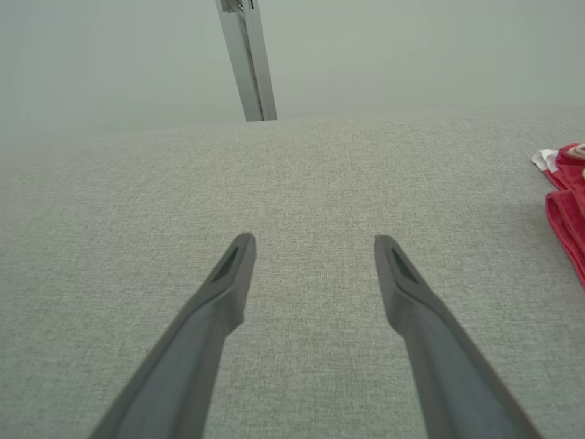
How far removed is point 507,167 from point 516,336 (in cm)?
16.3

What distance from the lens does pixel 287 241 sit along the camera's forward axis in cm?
21.6

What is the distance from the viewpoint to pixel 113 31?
616mm

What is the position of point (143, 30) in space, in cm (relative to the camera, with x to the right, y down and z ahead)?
(-30.6, -38.7, 61.3)

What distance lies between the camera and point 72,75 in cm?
68.0

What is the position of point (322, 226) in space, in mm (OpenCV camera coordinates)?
(21, 5, 222)

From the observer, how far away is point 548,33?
1.752 feet

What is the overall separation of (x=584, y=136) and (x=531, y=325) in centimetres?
25.3

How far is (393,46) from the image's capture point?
58.5 cm

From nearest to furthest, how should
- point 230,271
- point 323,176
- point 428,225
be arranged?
point 230,271 < point 428,225 < point 323,176

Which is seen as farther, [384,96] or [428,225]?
[384,96]

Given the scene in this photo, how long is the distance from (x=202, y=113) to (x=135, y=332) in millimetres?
632

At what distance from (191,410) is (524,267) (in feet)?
0.66

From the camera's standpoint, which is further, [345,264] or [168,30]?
[168,30]

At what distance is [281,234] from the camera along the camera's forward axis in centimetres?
22.1

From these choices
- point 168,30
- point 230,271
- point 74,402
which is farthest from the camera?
point 168,30

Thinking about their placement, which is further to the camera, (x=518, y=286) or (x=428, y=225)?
(x=428, y=225)

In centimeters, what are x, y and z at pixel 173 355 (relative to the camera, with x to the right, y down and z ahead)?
(-2.5, 2.9, 6.5)

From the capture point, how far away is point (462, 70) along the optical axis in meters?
0.59

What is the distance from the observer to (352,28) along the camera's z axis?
1.885 feet

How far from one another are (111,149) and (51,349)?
0.29 metres

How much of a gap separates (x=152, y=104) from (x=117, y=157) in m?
0.41

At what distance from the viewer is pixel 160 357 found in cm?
6.4
